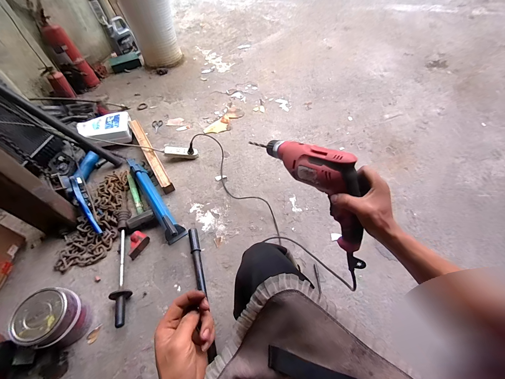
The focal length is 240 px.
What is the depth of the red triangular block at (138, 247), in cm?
102.5
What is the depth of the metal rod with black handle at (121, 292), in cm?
95.4
